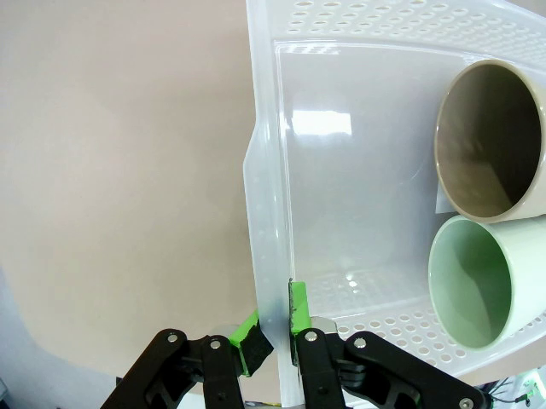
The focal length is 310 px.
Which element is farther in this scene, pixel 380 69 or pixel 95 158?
pixel 95 158

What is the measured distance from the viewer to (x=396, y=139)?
20.8cm

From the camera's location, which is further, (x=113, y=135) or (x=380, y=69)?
(x=113, y=135)

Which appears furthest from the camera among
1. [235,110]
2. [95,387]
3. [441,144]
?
[95,387]

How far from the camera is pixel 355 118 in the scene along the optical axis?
20.5 centimetres

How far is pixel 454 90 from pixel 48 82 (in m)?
0.34

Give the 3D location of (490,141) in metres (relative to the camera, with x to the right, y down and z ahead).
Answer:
(0.155, -0.048, 0.178)

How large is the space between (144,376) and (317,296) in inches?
7.37

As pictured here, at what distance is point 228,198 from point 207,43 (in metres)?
0.12

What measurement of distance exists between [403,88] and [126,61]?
214 mm

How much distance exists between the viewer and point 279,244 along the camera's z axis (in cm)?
12.0

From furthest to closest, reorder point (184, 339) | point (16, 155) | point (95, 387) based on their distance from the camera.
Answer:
point (95, 387), point (16, 155), point (184, 339)

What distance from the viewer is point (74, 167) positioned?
0.25m

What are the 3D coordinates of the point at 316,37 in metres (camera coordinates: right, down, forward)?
(0.029, -0.111, 0.179)

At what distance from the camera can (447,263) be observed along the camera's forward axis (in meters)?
0.18

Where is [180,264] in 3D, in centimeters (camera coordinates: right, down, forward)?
(-8.1, 4.9, 26.3)

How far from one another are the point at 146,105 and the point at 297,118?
0.12m

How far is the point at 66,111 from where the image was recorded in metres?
0.23

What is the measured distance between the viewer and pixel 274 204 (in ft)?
0.39

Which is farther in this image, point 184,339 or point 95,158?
point 95,158

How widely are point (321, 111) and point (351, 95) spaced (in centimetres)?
2.4

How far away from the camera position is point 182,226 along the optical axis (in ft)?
0.82

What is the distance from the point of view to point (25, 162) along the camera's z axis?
0.25 metres
